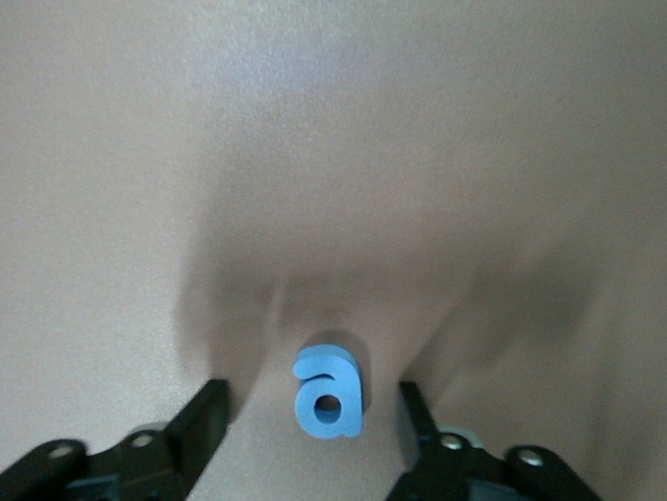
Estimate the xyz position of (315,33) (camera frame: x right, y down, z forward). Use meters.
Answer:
(-0.007, -0.067, 0.122)

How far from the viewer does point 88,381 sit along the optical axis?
0.484 ft

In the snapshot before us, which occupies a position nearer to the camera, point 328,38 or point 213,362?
point 328,38

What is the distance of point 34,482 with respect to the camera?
92 mm

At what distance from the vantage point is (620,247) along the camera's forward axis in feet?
0.442

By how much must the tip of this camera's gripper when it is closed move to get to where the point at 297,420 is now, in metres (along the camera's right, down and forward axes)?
(-0.004, -0.001, -0.015)

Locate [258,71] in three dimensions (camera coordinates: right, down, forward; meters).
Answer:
(-0.024, -0.057, 0.125)

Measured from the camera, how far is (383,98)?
126 mm

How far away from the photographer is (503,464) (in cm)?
10.4

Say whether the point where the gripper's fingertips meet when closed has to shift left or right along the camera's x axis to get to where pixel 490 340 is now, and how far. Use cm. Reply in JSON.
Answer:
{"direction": "right", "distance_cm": 6.5}

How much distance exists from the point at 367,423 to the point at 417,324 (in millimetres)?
43

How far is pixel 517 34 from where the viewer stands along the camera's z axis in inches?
4.79

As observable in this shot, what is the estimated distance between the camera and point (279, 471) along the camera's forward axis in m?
0.155

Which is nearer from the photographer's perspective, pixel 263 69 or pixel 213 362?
pixel 263 69

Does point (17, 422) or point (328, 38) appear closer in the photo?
point (328, 38)

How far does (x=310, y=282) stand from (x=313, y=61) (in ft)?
0.232

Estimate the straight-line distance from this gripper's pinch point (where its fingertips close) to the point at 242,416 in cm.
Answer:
2.9

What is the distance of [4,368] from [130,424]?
49 millimetres

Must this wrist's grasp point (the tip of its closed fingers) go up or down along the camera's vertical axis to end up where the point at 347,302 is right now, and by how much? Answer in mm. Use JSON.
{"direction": "up", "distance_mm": 46}

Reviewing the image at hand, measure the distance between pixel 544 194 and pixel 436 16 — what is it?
0.066m

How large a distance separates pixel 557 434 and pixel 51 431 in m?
0.191

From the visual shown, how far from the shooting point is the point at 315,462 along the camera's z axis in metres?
0.154

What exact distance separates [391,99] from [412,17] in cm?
2.4

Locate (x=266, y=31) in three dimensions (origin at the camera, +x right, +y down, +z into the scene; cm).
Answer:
(-2.2, -6.8, 12.2)

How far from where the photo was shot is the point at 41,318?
14.3 cm
